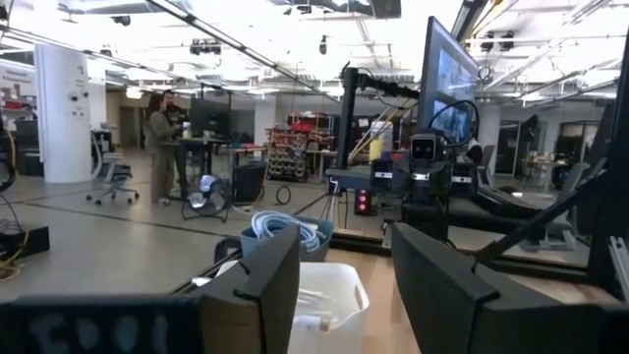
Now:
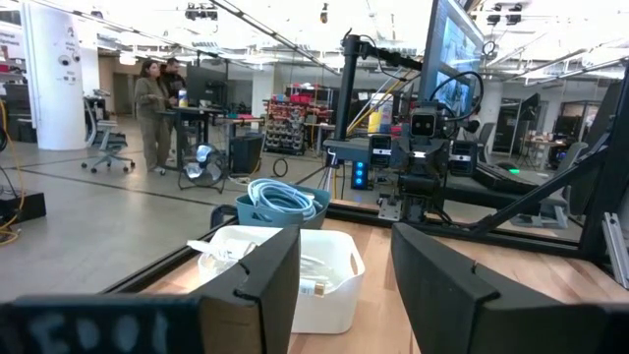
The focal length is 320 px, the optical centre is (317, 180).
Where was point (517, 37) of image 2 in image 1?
[511, 62]
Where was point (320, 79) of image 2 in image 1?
[321, 107]
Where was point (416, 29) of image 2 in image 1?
[412, 57]
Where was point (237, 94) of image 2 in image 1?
[240, 124]
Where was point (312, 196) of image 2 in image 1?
[315, 226]
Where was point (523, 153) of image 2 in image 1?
[526, 174]
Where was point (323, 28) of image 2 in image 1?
[323, 58]
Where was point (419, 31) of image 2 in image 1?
[415, 59]
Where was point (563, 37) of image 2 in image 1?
[556, 61]
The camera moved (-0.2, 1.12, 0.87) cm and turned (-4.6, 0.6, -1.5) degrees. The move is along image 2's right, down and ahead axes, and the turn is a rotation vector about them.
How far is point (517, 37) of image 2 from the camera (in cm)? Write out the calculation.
Match in image 1: (511, 62)
Lens distortion: small
Corrected for the turn = (511, 62) rotated by (4.6, -0.6, 1.5) degrees = (516, 38)
Disparity in x = 516 − 517 = -1 px, too small to triangulate
Depth ≈ 513.0 cm
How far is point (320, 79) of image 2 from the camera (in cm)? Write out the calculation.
Match in image 1: (321, 107)
Lens distortion: small
Corrected for the turn = (321, 107) rotated by (4.6, -0.6, 1.5) degrees = (320, 80)
Disparity in y = 80 − 79 = 1 px, too small to triangulate
Depth ≈ 583.5 cm
